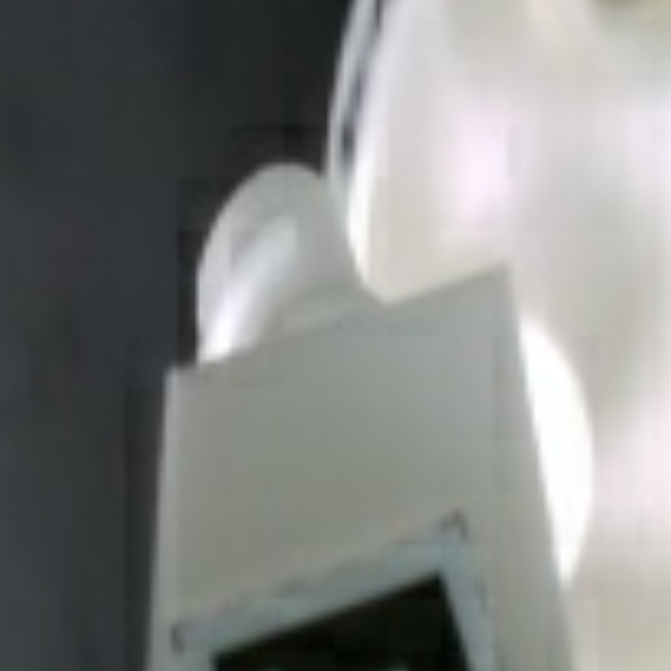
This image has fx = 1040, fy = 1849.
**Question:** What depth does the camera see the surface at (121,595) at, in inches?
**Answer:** I'd say 7.6 in.

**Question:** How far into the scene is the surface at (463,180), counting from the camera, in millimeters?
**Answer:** Around 183 mm.

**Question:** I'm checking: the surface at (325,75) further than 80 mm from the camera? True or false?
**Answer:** True

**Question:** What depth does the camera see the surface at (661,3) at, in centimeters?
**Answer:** 18.5 cm from the camera.

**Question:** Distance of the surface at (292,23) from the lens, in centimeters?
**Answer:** It's about 18.3 cm away.

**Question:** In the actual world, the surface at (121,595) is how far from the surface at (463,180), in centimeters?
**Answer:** Just about 7.7 cm.

